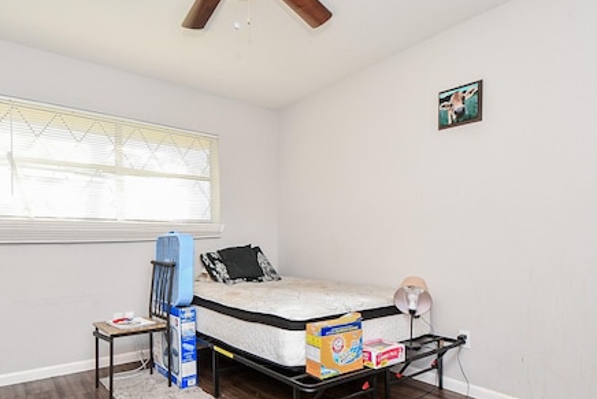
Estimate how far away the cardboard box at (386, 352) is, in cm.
238.9
